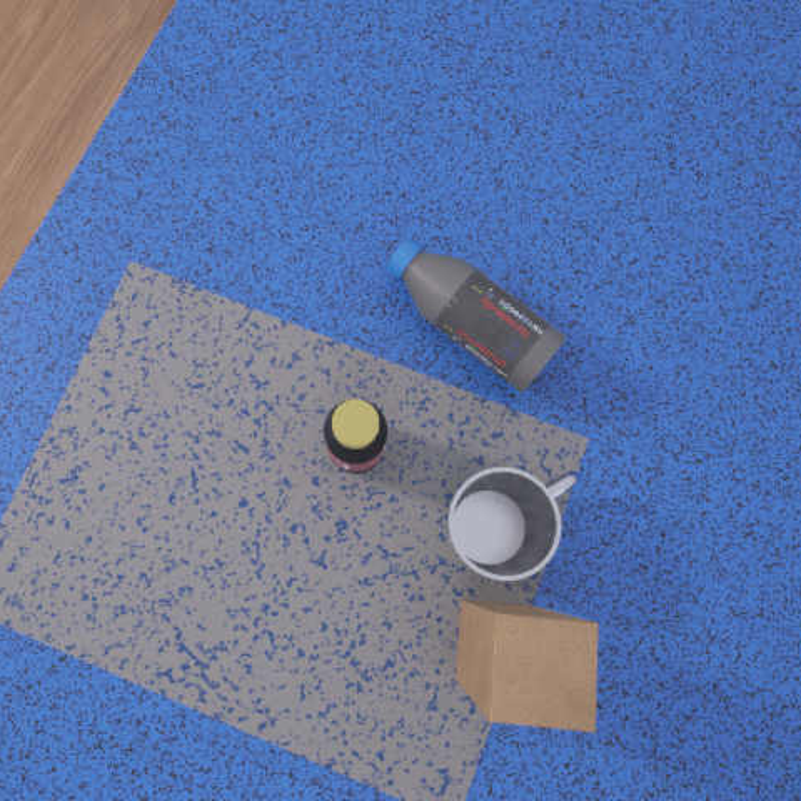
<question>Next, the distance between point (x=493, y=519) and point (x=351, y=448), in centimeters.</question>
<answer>14.0 centimeters</answer>
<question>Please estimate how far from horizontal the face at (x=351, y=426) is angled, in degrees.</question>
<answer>0°</answer>
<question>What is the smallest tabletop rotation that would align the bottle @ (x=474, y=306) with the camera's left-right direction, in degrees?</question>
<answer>39°</answer>
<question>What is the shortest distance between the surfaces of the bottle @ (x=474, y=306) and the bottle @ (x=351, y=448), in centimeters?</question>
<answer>8.4 centimeters</answer>
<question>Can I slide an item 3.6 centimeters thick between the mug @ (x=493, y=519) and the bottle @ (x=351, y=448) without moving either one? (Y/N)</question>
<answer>Y</answer>
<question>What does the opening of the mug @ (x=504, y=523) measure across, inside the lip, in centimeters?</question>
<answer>6.7 centimeters</answer>
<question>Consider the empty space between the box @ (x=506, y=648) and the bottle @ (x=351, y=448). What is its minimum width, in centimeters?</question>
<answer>11.5 centimeters</answer>
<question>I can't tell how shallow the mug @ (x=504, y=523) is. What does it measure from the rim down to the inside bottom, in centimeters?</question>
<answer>6.3 centimeters</answer>
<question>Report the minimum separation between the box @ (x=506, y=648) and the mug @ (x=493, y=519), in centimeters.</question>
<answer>1.7 centimeters</answer>
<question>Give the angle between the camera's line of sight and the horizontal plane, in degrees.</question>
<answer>77°</answer>
